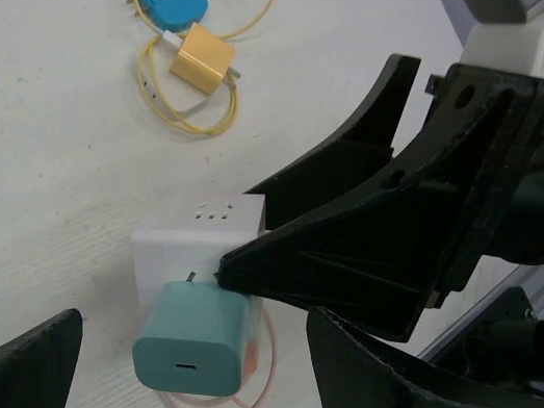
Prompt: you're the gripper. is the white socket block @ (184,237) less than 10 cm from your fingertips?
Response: Yes.

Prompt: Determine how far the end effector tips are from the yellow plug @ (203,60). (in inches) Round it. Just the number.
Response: 10

